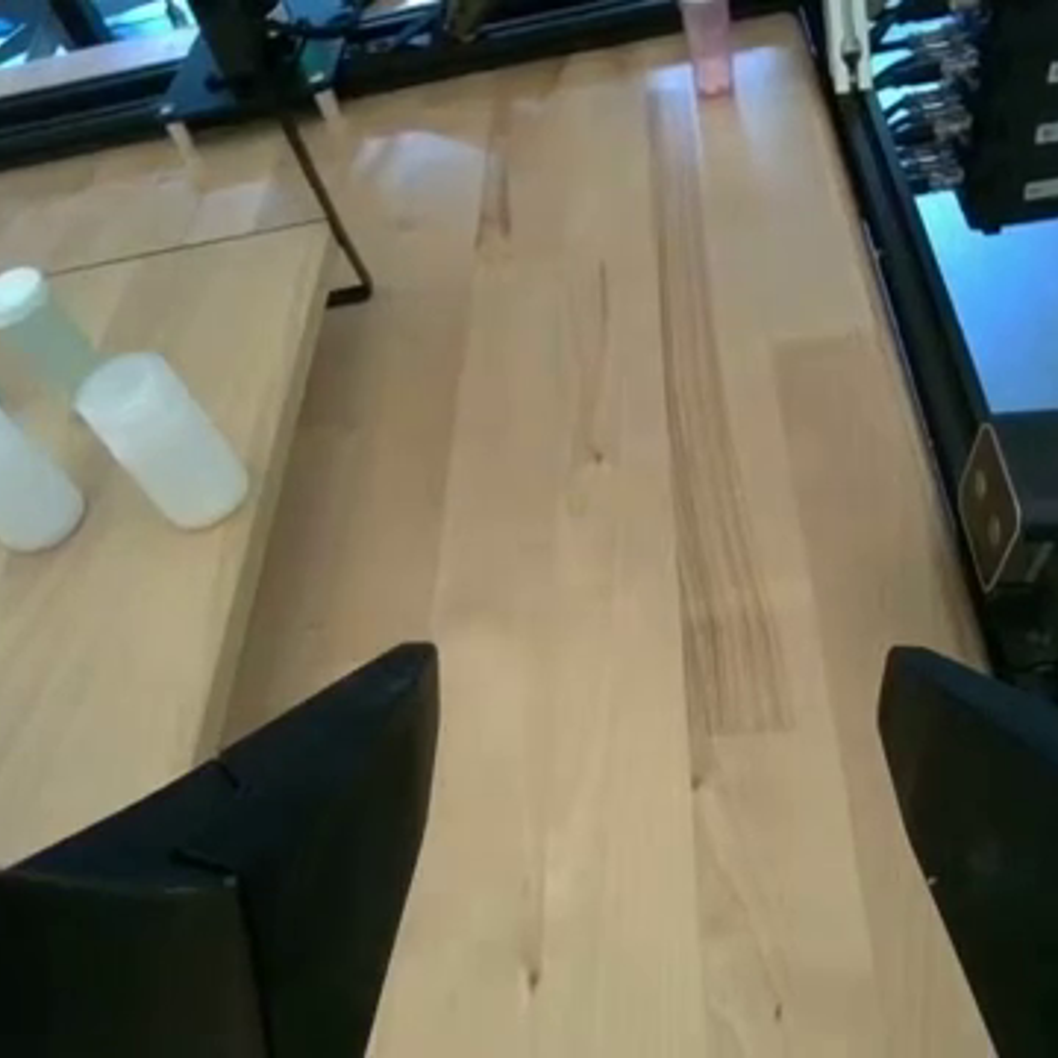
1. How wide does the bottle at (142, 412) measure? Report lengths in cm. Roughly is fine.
roughly 3cm
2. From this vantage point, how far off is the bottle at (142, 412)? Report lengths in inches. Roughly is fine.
roughly 12in
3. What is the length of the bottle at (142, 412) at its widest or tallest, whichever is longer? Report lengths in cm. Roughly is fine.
roughly 7cm
